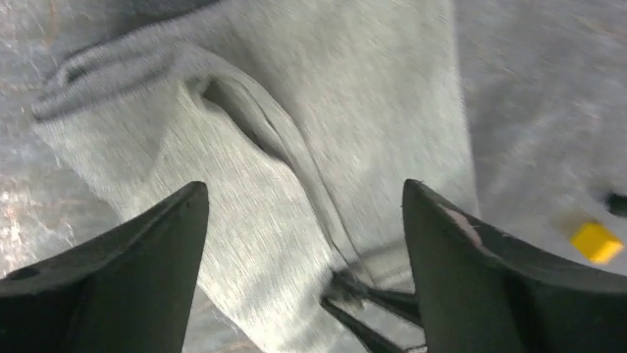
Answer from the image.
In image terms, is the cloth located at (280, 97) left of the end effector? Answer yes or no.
yes
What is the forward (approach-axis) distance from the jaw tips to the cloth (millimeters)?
Approx. 52 mm.
